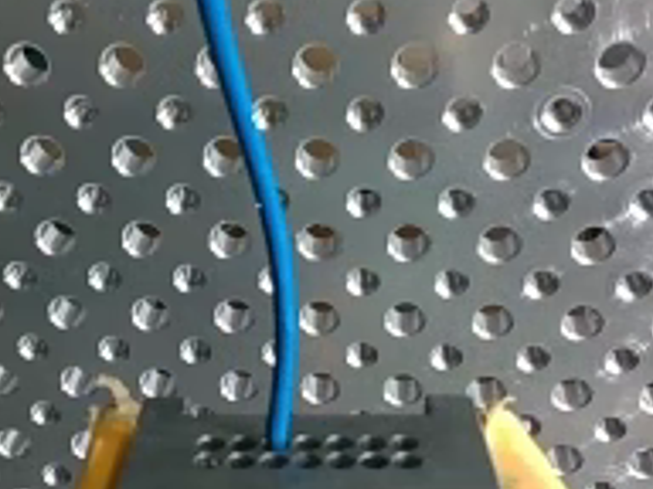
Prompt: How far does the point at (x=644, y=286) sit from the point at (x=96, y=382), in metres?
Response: 0.133 metres

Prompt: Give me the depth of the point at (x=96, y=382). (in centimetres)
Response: 25.2 centimetres

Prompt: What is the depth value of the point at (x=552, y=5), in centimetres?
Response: 20.4 centimetres

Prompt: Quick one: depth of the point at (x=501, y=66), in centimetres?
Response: 21.2 centimetres

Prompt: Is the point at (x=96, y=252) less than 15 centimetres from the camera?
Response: no

